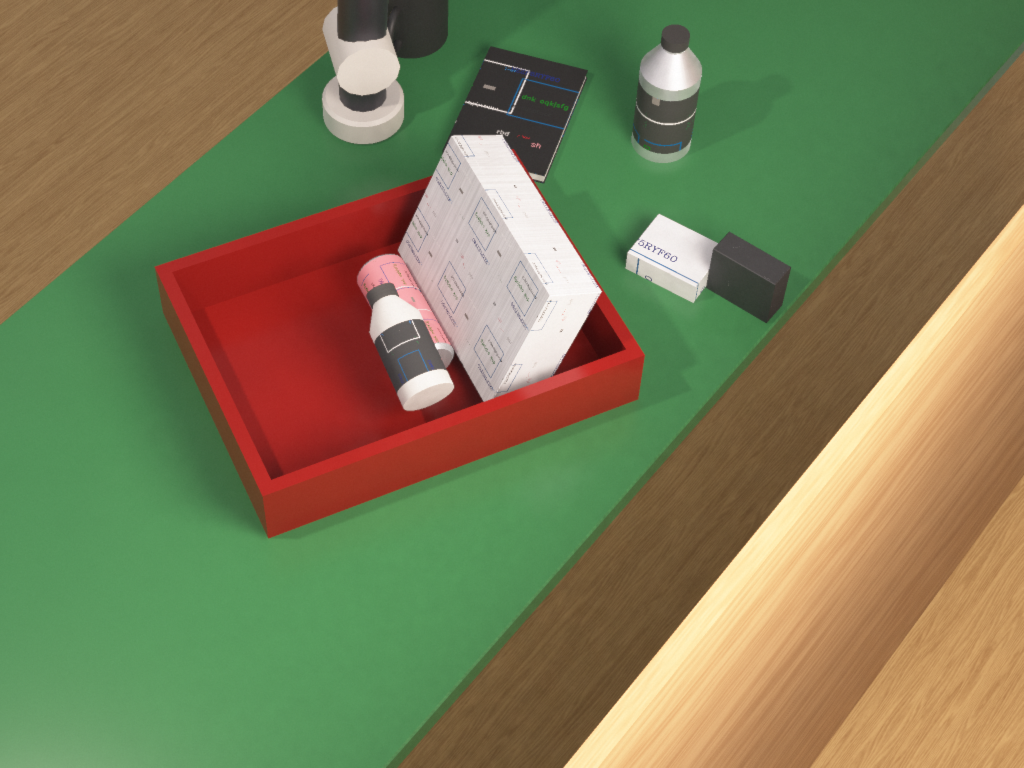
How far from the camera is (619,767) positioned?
1.49 meters

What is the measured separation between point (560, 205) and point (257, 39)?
144.1 cm

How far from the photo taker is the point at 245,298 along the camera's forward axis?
1985mm

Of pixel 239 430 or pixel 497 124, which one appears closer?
pixel 239 430

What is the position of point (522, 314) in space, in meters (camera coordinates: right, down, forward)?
(0.010, -0.067, 1.821)

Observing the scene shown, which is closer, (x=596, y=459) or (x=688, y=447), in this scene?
(x=596, y=459)

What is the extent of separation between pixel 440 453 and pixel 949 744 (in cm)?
110.5

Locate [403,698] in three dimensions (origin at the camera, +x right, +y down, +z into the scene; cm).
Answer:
(-9.8, 28.5, 172.5)

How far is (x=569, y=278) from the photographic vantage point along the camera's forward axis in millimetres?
1811

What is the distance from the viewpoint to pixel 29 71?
129.92 inches

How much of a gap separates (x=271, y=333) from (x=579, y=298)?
34.8 centimetres

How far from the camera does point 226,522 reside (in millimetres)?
1828

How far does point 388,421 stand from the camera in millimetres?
1899

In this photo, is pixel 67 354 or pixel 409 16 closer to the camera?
pixel 67 354

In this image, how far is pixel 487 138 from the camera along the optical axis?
1918 millimetres

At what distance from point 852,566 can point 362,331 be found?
21.90 inches

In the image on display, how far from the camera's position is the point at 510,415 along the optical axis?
1843mm

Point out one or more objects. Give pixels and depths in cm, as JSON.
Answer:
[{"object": "mug", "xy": [417, 26], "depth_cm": 216.5}, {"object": "bottle", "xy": [667, 98], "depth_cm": 203.9}]
